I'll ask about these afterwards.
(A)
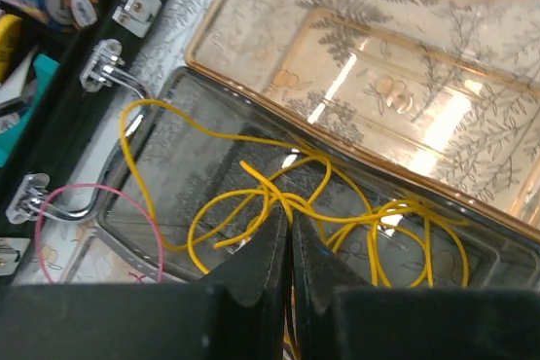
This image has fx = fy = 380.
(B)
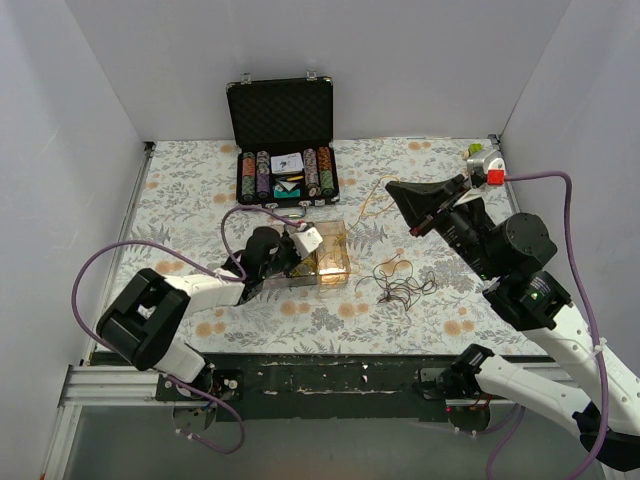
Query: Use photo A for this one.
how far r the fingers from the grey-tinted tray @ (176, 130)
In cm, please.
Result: 7.2 cm.
